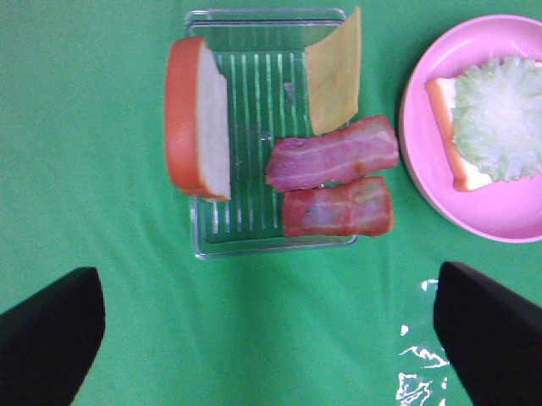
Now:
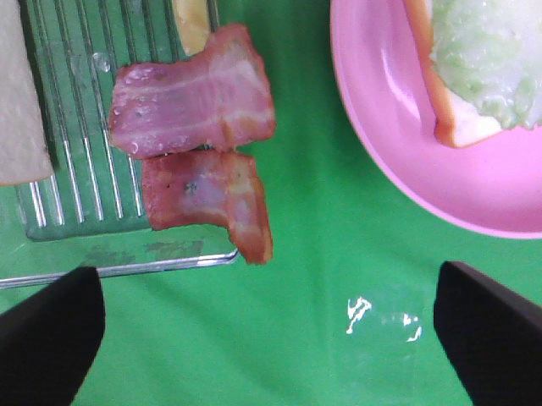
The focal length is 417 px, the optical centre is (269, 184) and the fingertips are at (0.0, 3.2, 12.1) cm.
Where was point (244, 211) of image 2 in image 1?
[372, 207]
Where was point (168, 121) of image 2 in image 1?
[301, 171]
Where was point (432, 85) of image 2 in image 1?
[452, 156]
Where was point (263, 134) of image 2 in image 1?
[390, 165]
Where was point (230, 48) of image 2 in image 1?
[372, 126]
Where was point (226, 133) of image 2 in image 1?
[359, 168]
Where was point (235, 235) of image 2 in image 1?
[355, 228]
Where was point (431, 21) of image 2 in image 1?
[452, 123]
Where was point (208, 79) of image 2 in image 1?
[343, 144]
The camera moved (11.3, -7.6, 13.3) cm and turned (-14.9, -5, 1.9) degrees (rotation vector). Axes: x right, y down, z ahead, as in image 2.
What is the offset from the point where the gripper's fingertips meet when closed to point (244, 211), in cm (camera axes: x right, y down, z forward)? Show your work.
In image 1: (372, 207)
Lens distortion: small
Corrected for the turn = (372, 207) rotated by (14.9, 5, -1.9) degrees = (413, 92)
Shift in x = 413 - 244 = 169 px
Pixels from centre = 413 - 269 = 144 px
Depth = (focal length * move right - pixels from centre * move ahead) / shift = (417 * 11.3 - 144 * 13.3) / 169 = (4712.1 - 1915.2) / 169 = 2796.9 / 169 = 16.5 cm
Right of the camera = (x - centre x) * depth / focal length = (244 - 269) * 16.5 / 417 = -1.0 cm
Down from the camera = (y - centre y) * depth / focal length = (211 - 184) * 16.5 / 417 = 1.1 cm
From the fingertips = (right, down, depth) - fingertips = (-1.0, 1.1, 16.5) - (0.0, 3.2, 12.1) = (-1.0, -2.1, 4.4) cm
Would closing now pinch that exact spot? no
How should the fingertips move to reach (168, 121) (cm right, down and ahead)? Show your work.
In image 1: (301, 171)
Lens distortion: small
Corrected for the turn = (301, 171) rotated by (14.9, 5, -1.9) degrees = (338, 56)
Shift in x = 338 - 168 = 170 px
Pixels from centre = 338 - 269 = 69 px
Depth = (focal length * move right - pixels from centre * move ahead) / shift = (417 * 11.3 - 69 * 13.3) / 170 = (4712.1 - 917.7) / 170 = 3794.4 / 170 = 22.3 cm
Right of the camera = (x - centre x) * depth / focal length = (168 - 269) * 22.3 / 417 = -5.4 cm
Down from the camera = (y - centre y) * depth / focal length = (121 - 184) * 22.3 / 417 = -3.4 cm
From the fingertips = (right, down, depth) - fingertips = (-5.4, -3.4, 22.3) - (0.0, 3.2, 12.1) = (-5.4, -6.6, 10.2) cm
Would closing now pinch that exact spot? no
